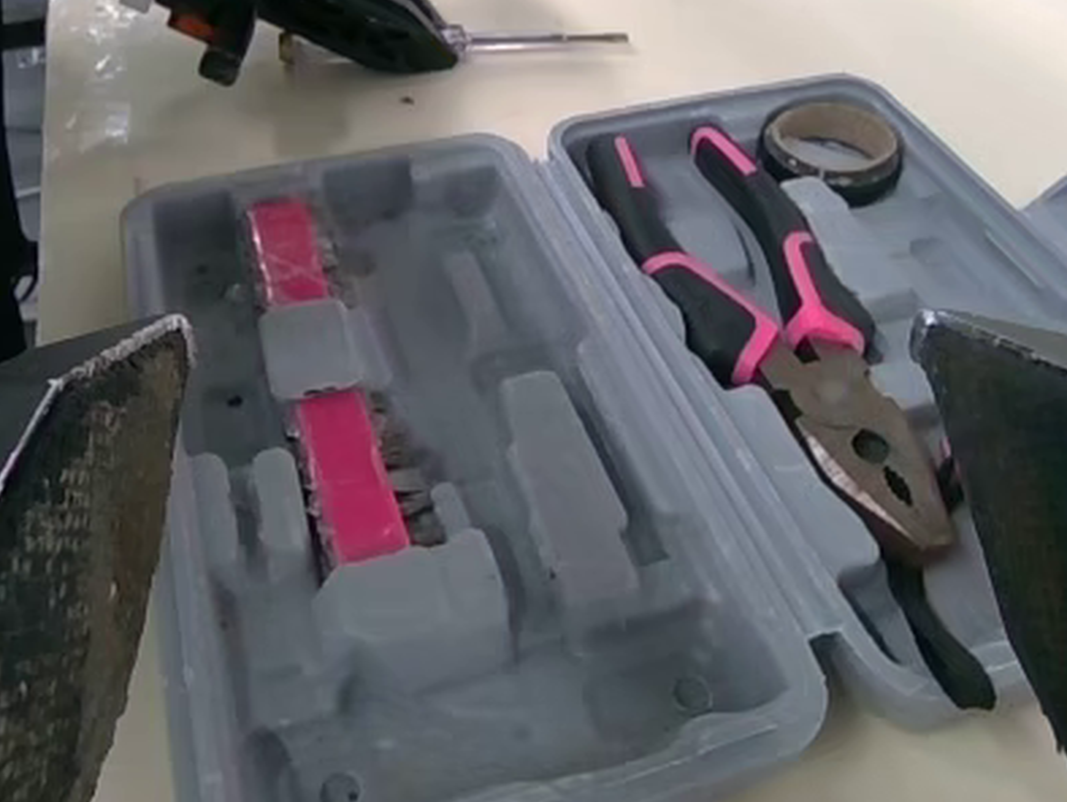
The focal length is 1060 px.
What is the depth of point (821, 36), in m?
0.417
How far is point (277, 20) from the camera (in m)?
0.366
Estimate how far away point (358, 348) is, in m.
0.262
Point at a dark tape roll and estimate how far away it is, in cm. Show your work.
Location: (805, 128)
Edges: (764, 123), (899, 170)
Size in the image = sqrt((899 - 764)^2 + (170 - 123)^2) = 143 px
True size: about 4.3 cm
Distance from the camera = focal length * true size / size in the image = 1060 * 4.3 / 143 = 31.9 cm
